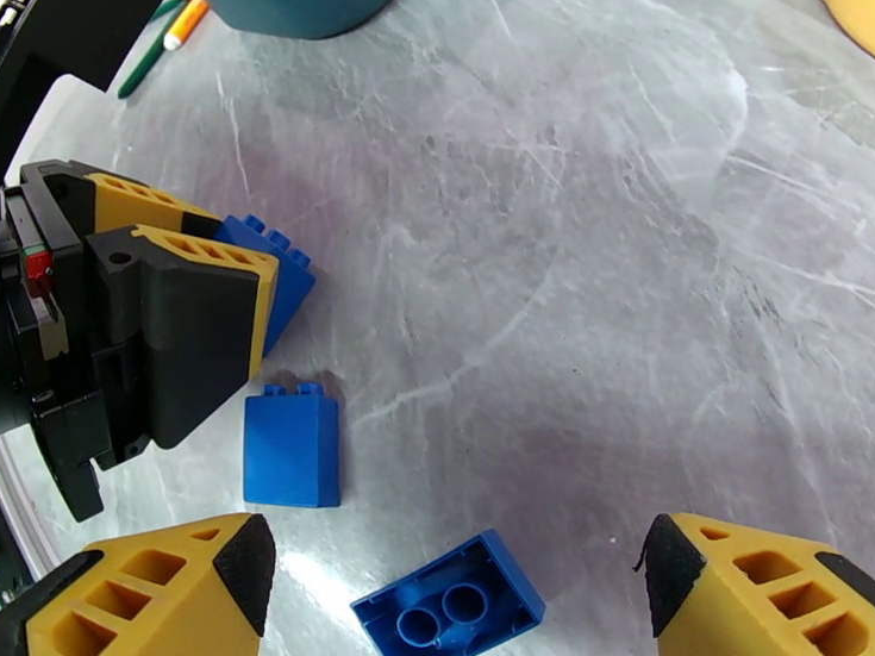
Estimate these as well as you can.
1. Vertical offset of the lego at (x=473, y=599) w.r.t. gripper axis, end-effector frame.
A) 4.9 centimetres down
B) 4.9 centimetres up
A) 4.9 centimetres down
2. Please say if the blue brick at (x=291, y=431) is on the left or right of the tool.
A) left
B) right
A) left
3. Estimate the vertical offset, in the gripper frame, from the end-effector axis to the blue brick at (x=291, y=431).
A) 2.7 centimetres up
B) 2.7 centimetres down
B) 2.7 centimetres down
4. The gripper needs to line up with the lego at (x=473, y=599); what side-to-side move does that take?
0.3 centimetres right.
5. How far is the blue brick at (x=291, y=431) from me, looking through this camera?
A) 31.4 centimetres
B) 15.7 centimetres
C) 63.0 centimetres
B) 15.7 centimetres
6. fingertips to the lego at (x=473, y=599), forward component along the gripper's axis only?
1.3 centimetres.
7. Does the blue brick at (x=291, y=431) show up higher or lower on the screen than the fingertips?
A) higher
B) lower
A) higher
